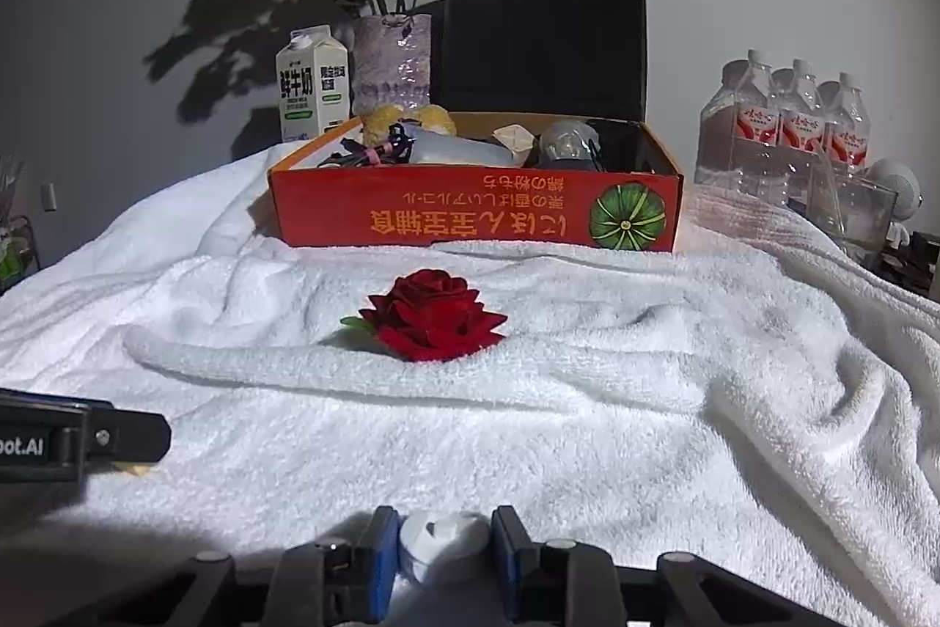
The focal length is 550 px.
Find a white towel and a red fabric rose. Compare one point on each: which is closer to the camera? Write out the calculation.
White towel: pixel (759, 407), depth ≈ 18.7 cm
Red fabric rose: pixel (429, 317), depth ≈ 22.3 cm
Compare the depths: 18.7 < 22.3
Closer: white towel
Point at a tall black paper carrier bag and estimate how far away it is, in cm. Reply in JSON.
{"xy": [551, 36], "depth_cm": 53.1}
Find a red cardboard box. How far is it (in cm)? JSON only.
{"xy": [413, 205], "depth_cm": 40.0}
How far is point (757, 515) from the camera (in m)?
0.17
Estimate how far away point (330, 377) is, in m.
0.23
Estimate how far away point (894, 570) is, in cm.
12.6
